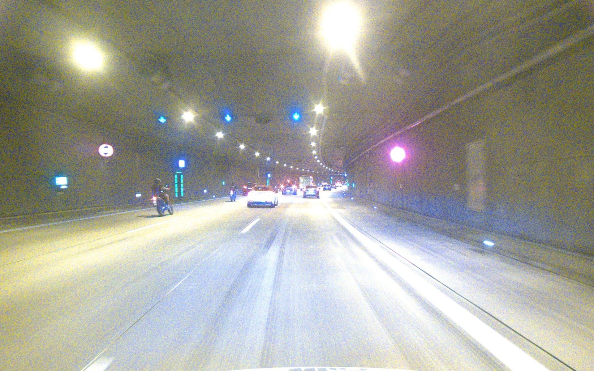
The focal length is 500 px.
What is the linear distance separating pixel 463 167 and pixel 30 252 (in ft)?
42.7

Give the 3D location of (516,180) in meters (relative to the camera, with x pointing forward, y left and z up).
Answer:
(12.82, -5.52, 0.05)

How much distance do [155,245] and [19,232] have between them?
216 inches

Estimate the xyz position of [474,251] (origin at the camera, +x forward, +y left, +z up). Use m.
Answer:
(11.89, -4.11, -1.56)

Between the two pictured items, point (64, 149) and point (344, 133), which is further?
point (344, 133)

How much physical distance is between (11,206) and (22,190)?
95 centimetres

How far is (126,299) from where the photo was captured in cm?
647

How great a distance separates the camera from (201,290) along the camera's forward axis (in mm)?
7177

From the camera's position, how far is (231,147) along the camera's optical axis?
1916 inches

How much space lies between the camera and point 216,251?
36.3ft

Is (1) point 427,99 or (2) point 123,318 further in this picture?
(1) point 427,99

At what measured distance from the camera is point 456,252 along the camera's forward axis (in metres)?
11.6

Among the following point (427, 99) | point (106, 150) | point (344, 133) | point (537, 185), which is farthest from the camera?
point (344, 133)

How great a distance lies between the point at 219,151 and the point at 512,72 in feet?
147

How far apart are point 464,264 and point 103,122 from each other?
21714 mm

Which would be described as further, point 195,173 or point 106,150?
point 195,173

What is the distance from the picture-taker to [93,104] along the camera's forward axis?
23.6m

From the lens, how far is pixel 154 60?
672 inches

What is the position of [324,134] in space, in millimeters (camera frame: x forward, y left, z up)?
(38426, -1772, 3543)

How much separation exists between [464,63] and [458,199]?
447 centimetres

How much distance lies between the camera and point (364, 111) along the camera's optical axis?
2647 cm

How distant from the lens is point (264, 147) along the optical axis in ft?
164

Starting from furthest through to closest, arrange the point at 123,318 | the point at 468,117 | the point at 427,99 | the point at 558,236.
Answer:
the point at 427,99 → the point at 468,117 → the point at 558,236 → the point at 123,318
